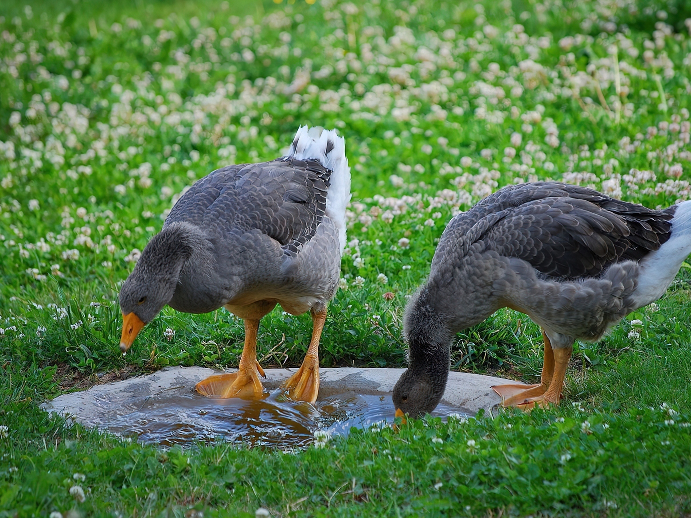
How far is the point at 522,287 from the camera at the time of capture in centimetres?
945

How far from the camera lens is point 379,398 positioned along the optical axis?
10.7 meters

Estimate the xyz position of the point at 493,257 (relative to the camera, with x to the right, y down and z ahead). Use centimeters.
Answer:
(97, -1, 953)

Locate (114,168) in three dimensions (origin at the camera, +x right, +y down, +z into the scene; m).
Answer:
(-2.90, -1.14, 18.31)

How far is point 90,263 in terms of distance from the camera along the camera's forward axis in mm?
14502

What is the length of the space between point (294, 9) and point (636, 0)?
6.81 metres

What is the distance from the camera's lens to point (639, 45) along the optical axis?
2080 cm

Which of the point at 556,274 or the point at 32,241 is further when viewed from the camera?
the point at 32,241

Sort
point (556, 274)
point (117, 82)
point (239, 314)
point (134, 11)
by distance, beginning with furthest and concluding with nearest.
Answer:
point (134, 11), point (117, 82), point (239, 314), point (556, 274)

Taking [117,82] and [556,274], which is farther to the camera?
[117,82]

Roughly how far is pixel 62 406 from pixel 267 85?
1238 centimetres

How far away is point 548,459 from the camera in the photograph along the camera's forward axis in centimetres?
747

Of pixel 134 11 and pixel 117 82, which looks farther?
pixel 134 11

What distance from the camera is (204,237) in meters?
9.80

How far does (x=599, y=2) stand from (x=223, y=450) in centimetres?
1669

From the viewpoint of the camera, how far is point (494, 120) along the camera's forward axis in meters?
18.2

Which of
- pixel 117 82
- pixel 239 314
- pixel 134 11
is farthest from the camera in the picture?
pixel 134 11

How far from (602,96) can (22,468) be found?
11.8 metres

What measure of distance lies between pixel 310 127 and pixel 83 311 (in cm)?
768

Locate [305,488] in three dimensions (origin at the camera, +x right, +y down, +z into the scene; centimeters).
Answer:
(-21, 121, 767)

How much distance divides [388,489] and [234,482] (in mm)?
852

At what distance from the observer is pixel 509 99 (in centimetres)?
1942

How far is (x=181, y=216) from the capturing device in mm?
10448
